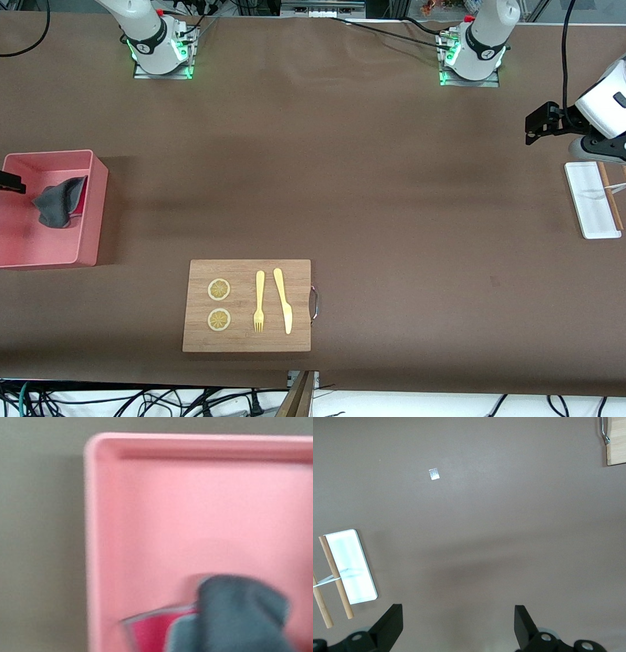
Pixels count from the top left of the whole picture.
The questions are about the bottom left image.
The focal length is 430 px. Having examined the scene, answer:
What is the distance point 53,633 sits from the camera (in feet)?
1.469

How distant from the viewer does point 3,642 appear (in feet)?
1.473

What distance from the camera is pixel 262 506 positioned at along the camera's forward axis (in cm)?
42.9

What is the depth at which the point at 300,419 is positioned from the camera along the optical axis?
0.419 metres

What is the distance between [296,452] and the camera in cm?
37.9

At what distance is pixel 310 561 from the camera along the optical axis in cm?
43.6

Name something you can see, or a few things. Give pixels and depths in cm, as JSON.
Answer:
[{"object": "cloth", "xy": [228, 644], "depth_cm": 40.2}]

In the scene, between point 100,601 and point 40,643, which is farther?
point 40,643

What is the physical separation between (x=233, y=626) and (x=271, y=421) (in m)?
0.196

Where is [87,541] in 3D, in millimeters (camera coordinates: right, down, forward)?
(-69, 8, 436)

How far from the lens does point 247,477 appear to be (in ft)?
1.398

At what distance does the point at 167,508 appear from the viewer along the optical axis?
43.0 centimetres

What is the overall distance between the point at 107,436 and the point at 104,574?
0.116 m

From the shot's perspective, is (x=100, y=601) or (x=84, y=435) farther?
(x=84, y=435)

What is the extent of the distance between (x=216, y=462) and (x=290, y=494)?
0.079 metres

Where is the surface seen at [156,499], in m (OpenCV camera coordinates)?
(0.000, -0.033, 0.429)

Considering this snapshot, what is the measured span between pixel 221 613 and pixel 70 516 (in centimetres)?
17.7
